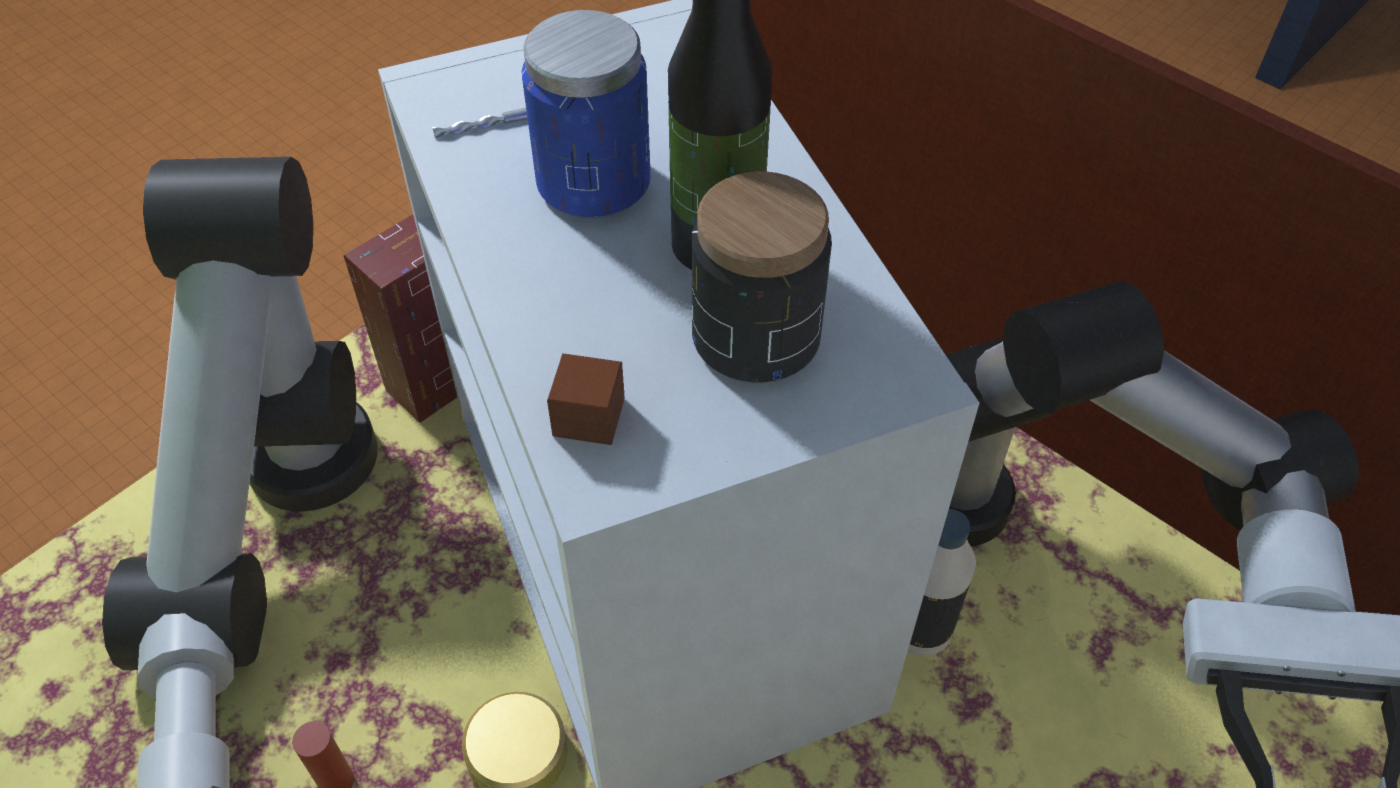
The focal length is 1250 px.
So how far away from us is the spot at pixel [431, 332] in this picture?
~120.6cm
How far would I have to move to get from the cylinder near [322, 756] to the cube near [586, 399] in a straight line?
~45.7cm
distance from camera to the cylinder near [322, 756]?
~97.7cm
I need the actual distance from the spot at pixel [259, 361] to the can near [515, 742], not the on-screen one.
~38.3cm
